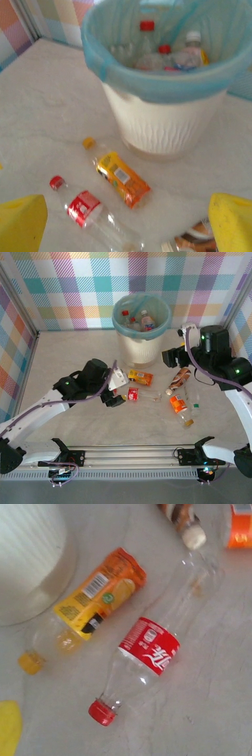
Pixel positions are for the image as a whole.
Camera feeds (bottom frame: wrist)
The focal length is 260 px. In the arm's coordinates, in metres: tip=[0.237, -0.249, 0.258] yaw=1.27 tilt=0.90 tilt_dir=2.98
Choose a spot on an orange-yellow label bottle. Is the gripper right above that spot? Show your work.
Orange-yellow label bottle: at (99, 603)
Going straight down, the gripper lands at: (174, 730)
Error right in the image ≈ -0.083 m
Error up in the image ≈ 0.148 m
Image right, in the arm's axes = (cos(yaw), sin(yaw)) = (cos(1.27), sin(1.27)) = (0.296, 0.955)
Image up, in the arm's axes = (-sin(yaw), cos(yaw)) = (-0.955, 0.296)
Move = error right × image right + error up × image up = -0.083 × (0.296, 0.955) + 0.148 × (-0.955, 0.296) = (-0.166, -0.035) m
Goal = tip + move = (0.237, -0.249) + (-0.166, -0.035) = (0.071, -0.284) m
Length of the move = √((-0.166)² + (-0.035)²) = 0.170 m
Lined up (within 0.02 m)? 0.170 ≥ 0.02, so no
